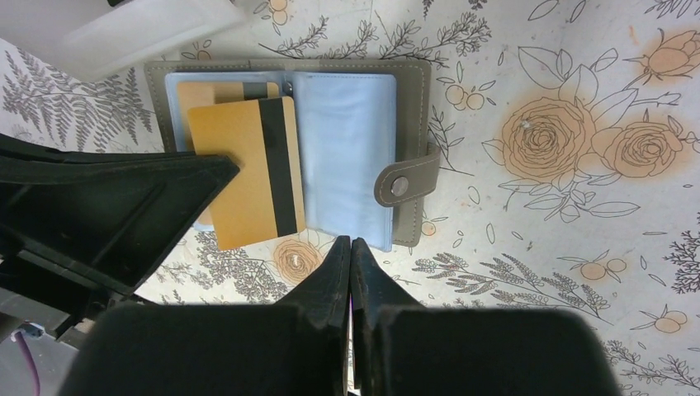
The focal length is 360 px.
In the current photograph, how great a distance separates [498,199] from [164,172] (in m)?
0.171

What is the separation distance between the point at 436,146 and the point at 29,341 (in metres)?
0.566

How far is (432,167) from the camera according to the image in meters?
0.179

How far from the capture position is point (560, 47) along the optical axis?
15.6 cm

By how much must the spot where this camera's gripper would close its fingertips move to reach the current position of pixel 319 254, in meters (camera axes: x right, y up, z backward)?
(-0.022, -0.018, -0.096)

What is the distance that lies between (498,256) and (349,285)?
137 mm

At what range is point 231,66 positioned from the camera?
0.210 meters

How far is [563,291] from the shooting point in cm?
19.9

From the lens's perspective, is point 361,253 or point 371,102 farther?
point 371,102

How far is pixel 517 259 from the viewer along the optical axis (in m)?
0.200

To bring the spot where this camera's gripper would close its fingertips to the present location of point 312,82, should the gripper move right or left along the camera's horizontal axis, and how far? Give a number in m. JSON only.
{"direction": "left", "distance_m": 0.021}

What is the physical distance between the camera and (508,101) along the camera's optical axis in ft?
0.560

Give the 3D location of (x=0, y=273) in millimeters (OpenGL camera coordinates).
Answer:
(-140, -28, -140)

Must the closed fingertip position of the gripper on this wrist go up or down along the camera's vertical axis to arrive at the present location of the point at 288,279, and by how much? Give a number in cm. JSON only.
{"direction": "down", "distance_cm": 3.9}

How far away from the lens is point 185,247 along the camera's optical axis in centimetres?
28.8

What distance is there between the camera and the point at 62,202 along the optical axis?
0.510ft

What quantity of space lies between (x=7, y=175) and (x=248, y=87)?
108 mm

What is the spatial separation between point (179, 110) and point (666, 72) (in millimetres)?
233

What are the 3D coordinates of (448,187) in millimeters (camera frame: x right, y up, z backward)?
(53, 8, -197)

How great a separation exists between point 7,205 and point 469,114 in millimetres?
206

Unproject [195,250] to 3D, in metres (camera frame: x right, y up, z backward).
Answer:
(-0.127, -0.039, -0.285)

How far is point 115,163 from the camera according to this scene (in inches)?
6.53

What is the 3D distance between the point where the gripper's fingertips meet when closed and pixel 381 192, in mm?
27

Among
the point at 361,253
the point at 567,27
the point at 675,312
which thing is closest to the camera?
the point at 361,253

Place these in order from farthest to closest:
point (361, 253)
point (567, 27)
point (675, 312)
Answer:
point (675, 312), point (567, 27), point (361, 253)

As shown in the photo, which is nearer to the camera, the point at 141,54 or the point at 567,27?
the point at 567,27

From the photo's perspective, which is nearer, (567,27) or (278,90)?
(567,27)
